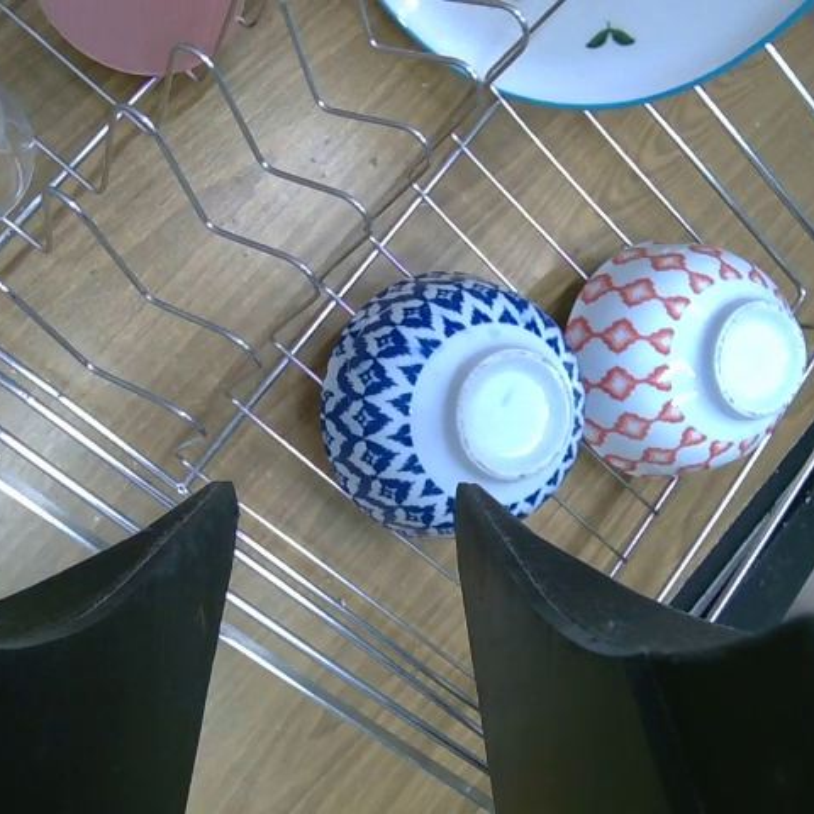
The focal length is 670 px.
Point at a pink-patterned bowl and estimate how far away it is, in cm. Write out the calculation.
Pixel: (685, 340)
Edges: (668, 246), (709, 466)
Size in pixels = sqrt((709 - 668)**2 + (466 - 246)**2) = 224 px
Physical size ~ 10.0 cm
Depth = focal length * physical size / size in pixels = 670 * 10.0 / 224 = 29.9 cm
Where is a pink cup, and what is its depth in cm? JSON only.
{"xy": [133, 38], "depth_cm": 23.0}
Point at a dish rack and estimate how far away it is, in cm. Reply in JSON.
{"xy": [497, 190], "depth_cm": 32.6}
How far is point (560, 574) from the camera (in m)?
0.09
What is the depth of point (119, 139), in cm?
27.5
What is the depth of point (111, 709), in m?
0.08
